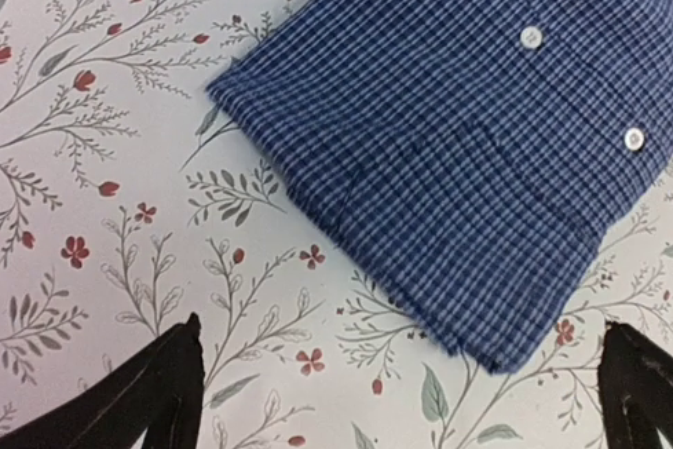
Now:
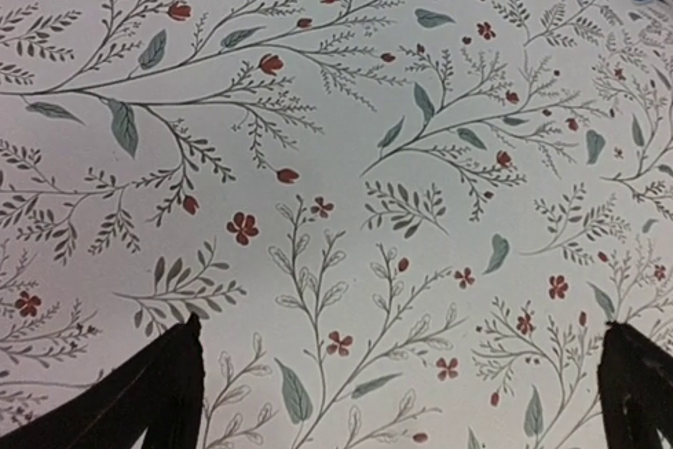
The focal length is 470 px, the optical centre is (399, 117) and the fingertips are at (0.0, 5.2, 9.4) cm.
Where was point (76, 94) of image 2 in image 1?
out of view
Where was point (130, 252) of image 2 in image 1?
out of view
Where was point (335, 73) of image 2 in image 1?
[146, 71]
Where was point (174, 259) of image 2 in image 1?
[22, 296]
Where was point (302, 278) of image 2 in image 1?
[136, 291]
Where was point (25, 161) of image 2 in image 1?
out of view
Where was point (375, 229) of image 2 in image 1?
[202, 223]
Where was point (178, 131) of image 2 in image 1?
[9, 171]
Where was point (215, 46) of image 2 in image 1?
[33, 78]
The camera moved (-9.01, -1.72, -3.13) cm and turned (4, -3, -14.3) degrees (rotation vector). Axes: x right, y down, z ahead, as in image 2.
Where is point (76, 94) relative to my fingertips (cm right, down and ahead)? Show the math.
In image 1: out of view, so can't triangulate
Depth: about 23.3 cm
Right of the camera: about -19.1 cm
Down from the camera: about -1.4 cm
From the fingertips = (right, down, depth) - fingertips = (-19.1, -1.4, 23.3) - (0.0, 5.2, 9.4) = (-19.1, -6.6, 13.9) cm
Would closing now pinch that exact spot? no
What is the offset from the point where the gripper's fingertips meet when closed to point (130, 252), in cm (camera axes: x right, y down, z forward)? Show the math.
In image 1: out of view, so can't triangulate
Depth: about 20.8 cm
Right of the camera: about -13.9 cm
Down from the camera: about 6.9 cm
From the fingertips = (right, down, depth) - fingertips = (-13.9, 6.9, 20.8) - (0.0, 5.2, 9.4) = (-13.9, 1.7, 11.4) cm
Would closing now pinch that exact spot? no
